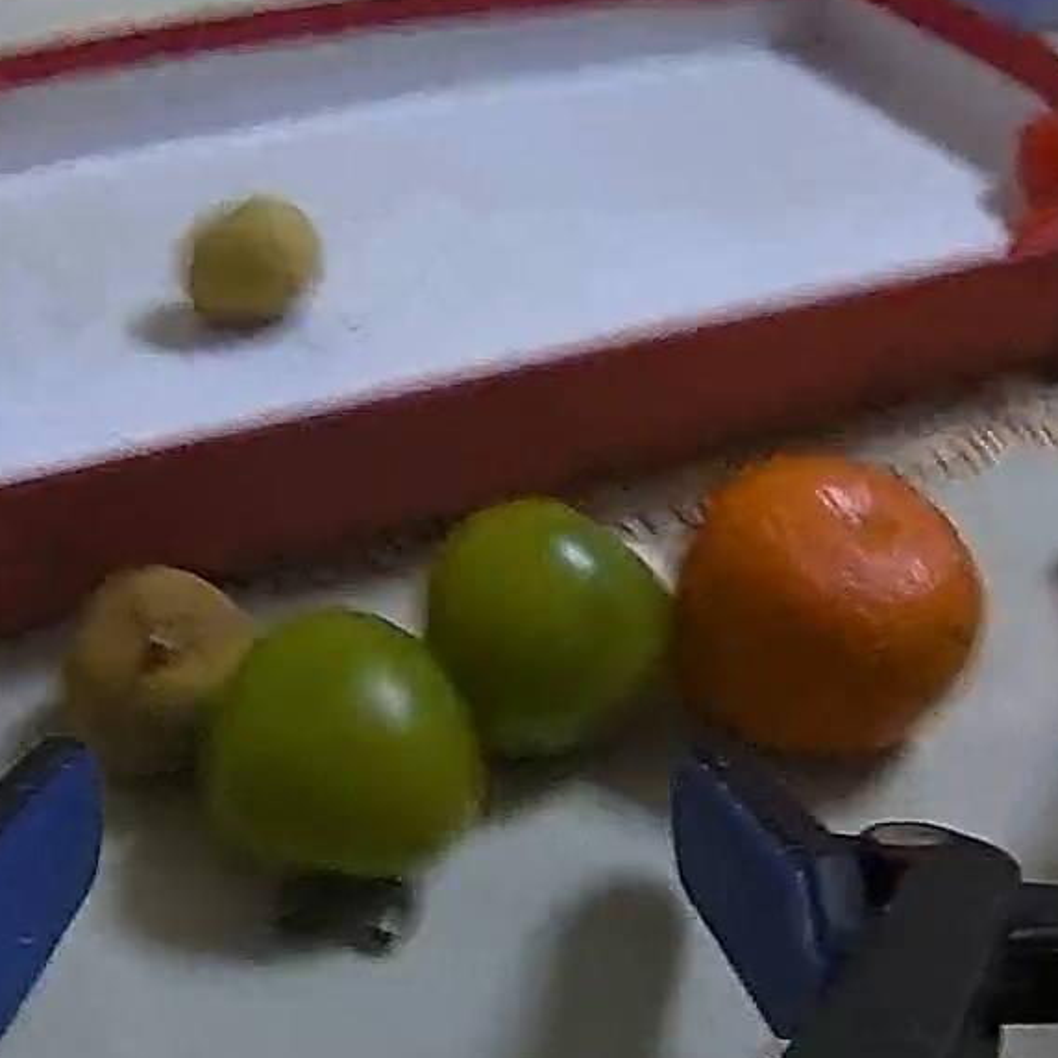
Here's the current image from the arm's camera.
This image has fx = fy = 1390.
- Choose down or up: on screen, which way is the smooth green fruit seen at (344, 759) from the red tray seen at (633, 217)?
a. up b. down
- b
- When the red tray seen at (633, 217) is moved to the smooth green fruit seen at (344, 759), does it go right or left in the photo?
a. right b. left
- b
- Which horizontal direction in the frame leads the red tray seen at (633, 217) to the yellow-green round fruit seen at (252, 259)?
a. left b. right
- a
- Does the yellow-green round fruit seen at (252, 259) need to move down or up in the image so that it reaches the smooth green fruit seen at (344, 759)?
a. up b. down
- b
- Does the smooth green fruit seen at (344, 759) have to move farther from or closer to the camera to get to the yellow-green round fruit seen at (252, 259)?
a. farther b. closer
- a
